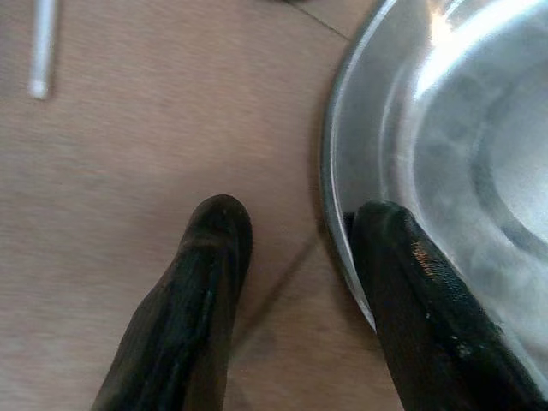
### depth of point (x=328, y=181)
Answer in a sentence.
It's 113 mm away.

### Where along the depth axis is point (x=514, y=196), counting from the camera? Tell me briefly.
Roughly 110 mm from the viewpoint.

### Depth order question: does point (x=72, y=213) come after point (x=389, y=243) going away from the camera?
Yep

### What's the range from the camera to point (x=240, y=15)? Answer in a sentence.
It's roughly 142 mm from the lens.

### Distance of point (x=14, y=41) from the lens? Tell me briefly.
121 mm, roughly.

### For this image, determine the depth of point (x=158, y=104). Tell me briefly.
124 mm, roughly.

